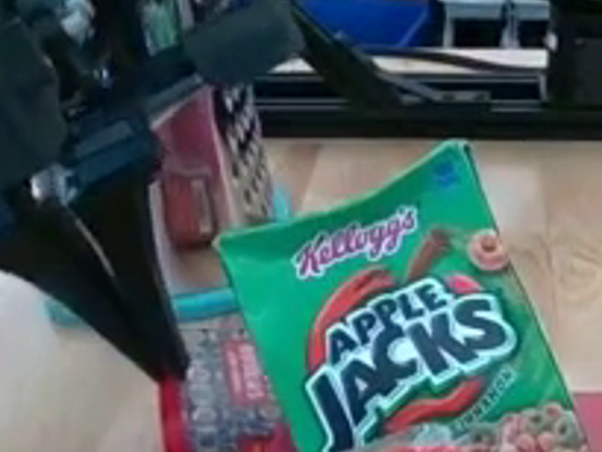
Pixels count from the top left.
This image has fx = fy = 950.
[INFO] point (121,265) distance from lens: 31.2 centimeters
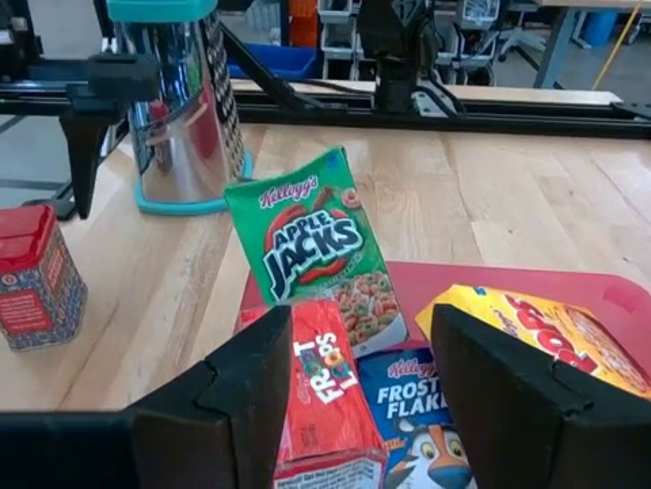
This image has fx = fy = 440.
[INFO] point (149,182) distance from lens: 43.2 centimeters
